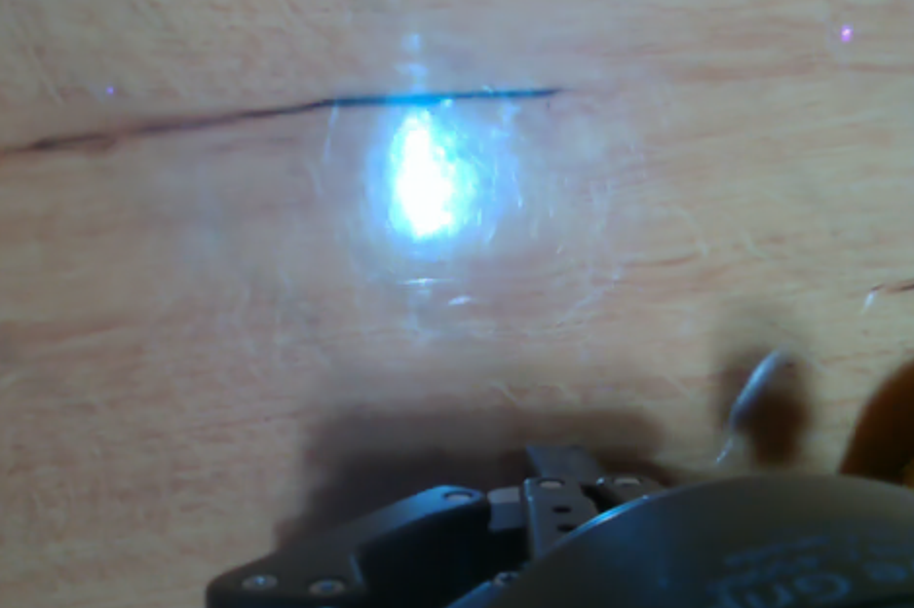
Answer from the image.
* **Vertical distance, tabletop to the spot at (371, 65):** 0 millimeters
